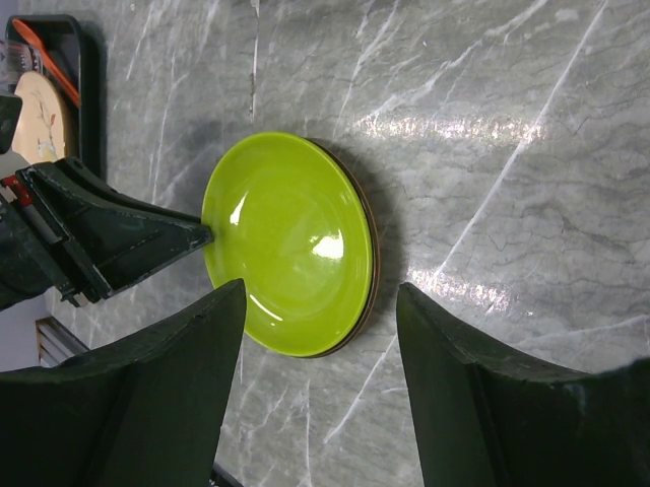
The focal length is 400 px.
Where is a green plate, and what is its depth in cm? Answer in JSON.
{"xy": [285, 215], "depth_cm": 27.9}
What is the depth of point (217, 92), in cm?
31.9
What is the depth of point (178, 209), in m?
0.377
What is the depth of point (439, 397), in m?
0.087
